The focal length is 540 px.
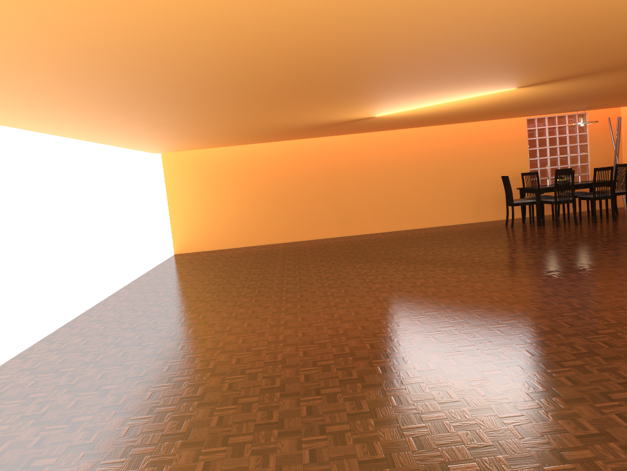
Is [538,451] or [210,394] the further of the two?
[210,394]

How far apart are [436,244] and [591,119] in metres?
4.31

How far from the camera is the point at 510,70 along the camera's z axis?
4019mm

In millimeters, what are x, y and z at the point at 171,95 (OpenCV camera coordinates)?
(-942, -926, 3595)

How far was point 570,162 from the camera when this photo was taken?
9.53 metres

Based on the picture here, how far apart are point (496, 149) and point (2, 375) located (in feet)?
27.0

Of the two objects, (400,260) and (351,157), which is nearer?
(400,260)

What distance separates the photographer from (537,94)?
5766 mm

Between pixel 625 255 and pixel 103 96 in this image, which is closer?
pixel 103 96

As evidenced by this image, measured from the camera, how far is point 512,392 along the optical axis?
2.53 metres

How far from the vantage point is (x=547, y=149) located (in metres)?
9.49

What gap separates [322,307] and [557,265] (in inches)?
94.8

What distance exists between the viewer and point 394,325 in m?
3.79

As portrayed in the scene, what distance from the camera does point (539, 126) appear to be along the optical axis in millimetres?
9446

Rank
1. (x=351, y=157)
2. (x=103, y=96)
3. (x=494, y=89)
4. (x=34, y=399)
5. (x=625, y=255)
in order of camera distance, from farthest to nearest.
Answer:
(x=351, y=157) > (x=625, y=255) > (x=494, y=89) > (x=103, y=96) > (x=34, y=399)

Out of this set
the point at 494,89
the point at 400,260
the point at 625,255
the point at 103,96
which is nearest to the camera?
the point at 103,96

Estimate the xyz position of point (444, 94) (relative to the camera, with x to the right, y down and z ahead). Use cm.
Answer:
(120, -129, 498)

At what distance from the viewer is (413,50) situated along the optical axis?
9.76 feet

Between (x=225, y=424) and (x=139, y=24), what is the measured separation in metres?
1.74

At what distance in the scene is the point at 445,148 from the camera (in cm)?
941

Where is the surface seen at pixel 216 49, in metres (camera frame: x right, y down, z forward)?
(-0.45, -0.86, 2.52)

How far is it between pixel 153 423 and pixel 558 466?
1763 millimetres

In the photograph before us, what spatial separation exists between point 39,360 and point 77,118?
1.82 metres
